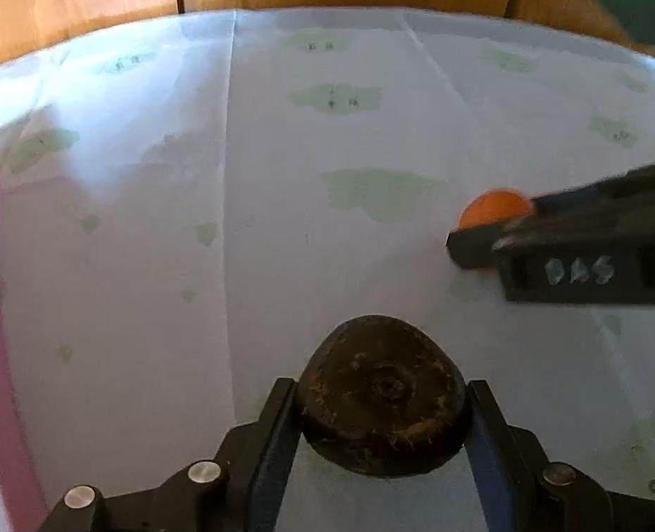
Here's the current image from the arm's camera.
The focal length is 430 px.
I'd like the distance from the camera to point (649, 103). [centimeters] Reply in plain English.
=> Point (649, 103) is at a depth of 37.1 cm.
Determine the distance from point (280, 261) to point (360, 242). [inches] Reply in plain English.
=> The actual distance between point (280, 261) and point (360, 242) is close to 1.6 in.
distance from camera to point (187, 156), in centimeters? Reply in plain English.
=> From the lens, point (187, 156) is about 23.9 cm away.
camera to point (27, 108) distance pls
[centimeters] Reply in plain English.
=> From where the picture was taken, point (27, 108) is about 27.5 cm away.
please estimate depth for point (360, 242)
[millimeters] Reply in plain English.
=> Along the camera's viewing axis, point (360, 242) is 208 mm out.
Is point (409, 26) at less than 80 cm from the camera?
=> yes
